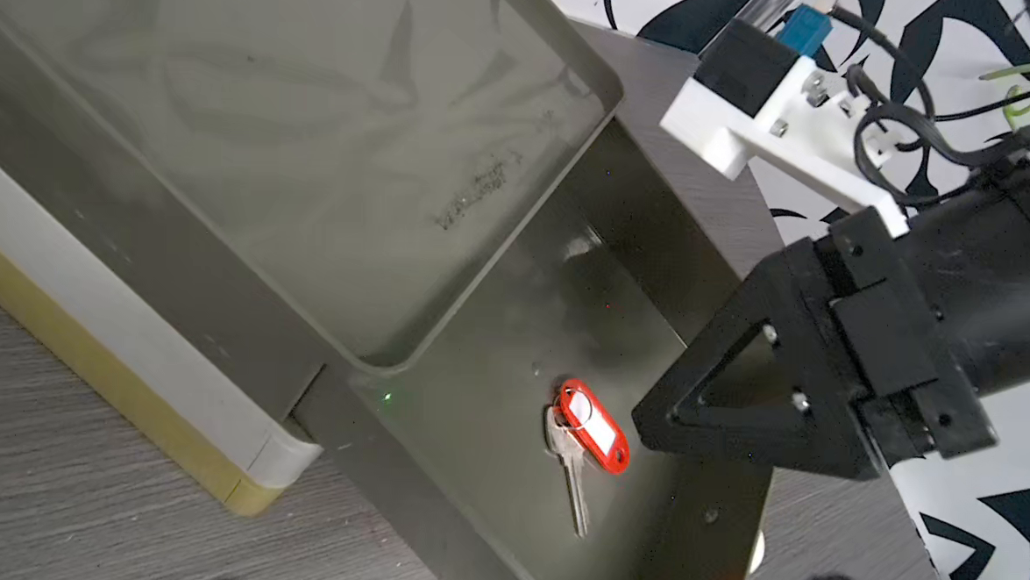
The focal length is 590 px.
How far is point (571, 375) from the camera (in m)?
0.281
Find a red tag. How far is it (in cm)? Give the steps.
Location: (582, 412)
Opposite edges: (560, 387), (627, 466)
Apparent span = sqrt((627 - 560)^2 + (466 - 387)^2) = 104 px
Actual span ≈ 4.9 cm
Depth = focal length * actual span / apparent span = 590 * 4.9 / 104 = 27.8 cm
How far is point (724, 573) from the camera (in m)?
0.230
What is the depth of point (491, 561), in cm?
17.4
